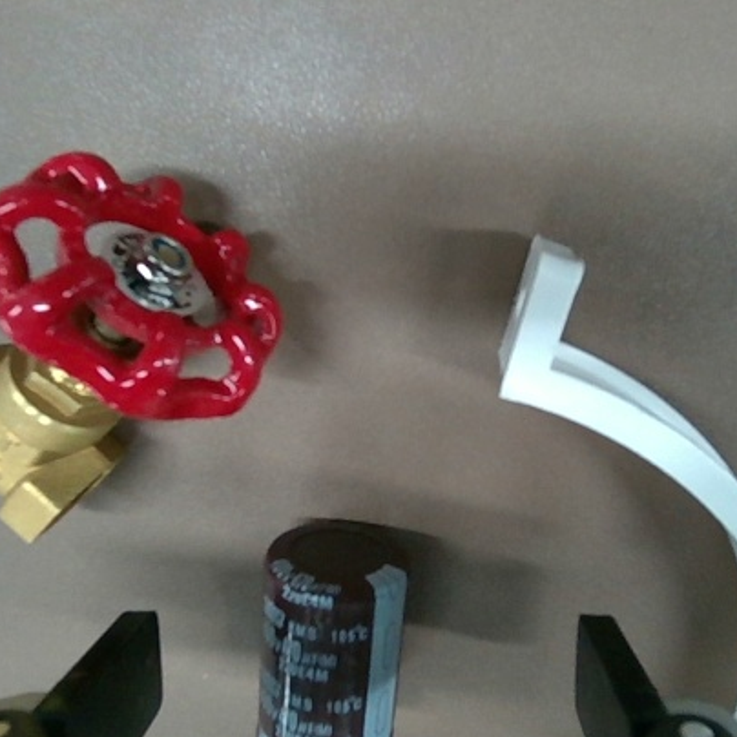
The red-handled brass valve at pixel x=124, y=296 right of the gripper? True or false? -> false
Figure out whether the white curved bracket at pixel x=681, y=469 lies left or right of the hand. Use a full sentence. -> From the hand's current position, the white curved bracket at pixel x=681, y=469 is to the right.
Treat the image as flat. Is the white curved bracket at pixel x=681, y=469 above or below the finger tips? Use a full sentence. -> The white curved bracket at pixel x=681, y=469 appears above the finger tips in the image.
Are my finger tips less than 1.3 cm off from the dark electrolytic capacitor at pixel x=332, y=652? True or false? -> false
